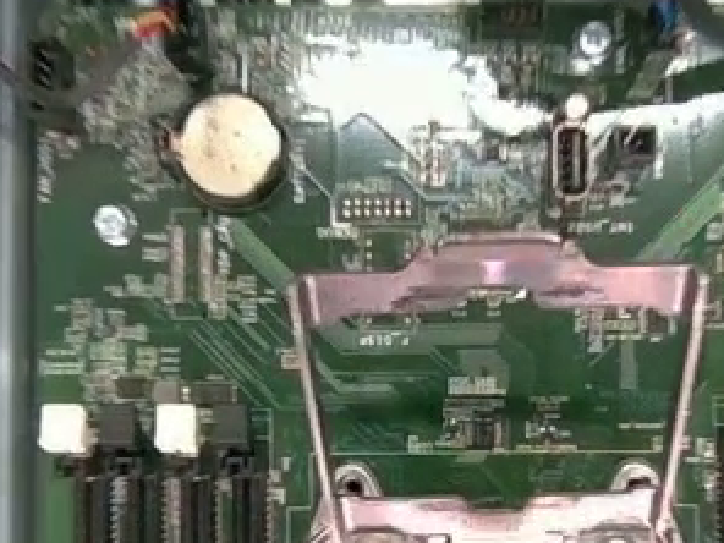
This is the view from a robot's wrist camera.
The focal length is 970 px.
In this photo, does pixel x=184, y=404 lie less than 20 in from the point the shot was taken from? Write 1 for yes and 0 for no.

1

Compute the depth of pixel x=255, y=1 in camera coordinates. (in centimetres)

21.5 cm

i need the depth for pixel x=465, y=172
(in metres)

0.195 m

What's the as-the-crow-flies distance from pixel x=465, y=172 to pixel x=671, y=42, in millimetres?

46 mm

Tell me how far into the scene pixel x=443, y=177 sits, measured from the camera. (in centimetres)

19.5 cm

